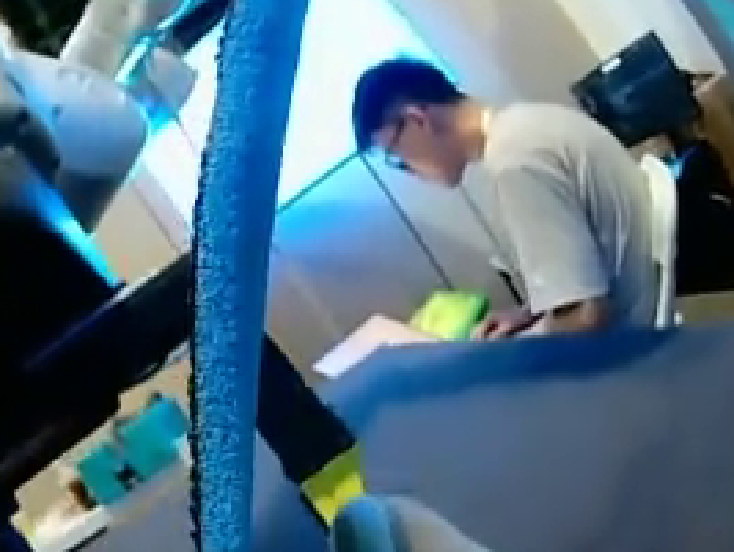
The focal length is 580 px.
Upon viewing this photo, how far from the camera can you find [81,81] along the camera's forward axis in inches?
11.92

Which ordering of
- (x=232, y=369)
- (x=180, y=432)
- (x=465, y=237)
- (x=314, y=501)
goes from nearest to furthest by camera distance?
(x=232, y=369)
(x=314, y=501)
(x=180, y=432)
(x=465, y=237)

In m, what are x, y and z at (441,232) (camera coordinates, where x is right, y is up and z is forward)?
(0.285, 0.170, 2.210)

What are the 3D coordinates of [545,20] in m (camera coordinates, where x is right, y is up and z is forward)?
(0.927, 1.269, 2.596)

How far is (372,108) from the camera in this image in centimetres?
112.7

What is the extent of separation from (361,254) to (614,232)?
1.369 meters

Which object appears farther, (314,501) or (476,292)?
(476,292)

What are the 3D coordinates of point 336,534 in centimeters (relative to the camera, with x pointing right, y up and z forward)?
(-0.5, -5.1, 10.8)

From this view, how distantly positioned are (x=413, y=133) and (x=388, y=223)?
110.5cm

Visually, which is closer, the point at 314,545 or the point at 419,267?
the point at 314,545

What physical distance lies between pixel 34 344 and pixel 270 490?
0.481 m

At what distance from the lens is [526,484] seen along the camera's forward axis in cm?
31.6

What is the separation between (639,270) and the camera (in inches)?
36.16

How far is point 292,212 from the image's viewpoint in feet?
7.109

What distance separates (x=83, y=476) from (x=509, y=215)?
137.2 centimetres

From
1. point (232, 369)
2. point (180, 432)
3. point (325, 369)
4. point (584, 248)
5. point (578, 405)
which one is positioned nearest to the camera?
point (232, 369)

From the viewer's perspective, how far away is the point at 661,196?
2.957ft

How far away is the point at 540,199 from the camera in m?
0.905

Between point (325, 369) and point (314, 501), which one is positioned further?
point (325, 369)

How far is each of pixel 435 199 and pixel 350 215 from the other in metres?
0.330

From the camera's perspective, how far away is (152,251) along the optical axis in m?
2.226

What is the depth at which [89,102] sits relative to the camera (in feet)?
0.975

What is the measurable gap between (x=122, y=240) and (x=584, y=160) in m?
1.859
